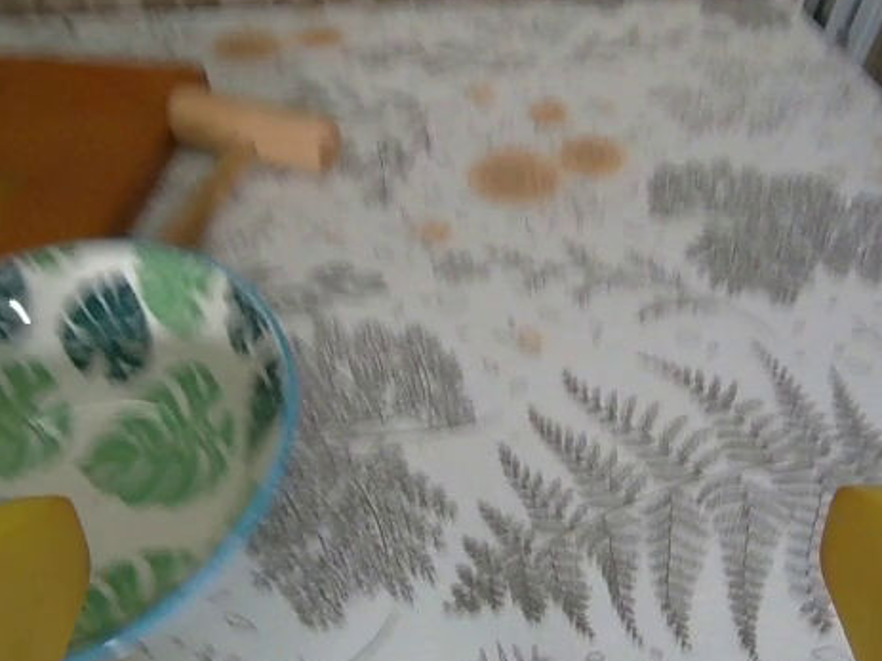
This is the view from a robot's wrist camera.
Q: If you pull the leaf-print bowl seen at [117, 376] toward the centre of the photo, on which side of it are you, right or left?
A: right
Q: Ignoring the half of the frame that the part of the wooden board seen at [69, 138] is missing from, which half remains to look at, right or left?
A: left
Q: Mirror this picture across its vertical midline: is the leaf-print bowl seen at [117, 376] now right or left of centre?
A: right
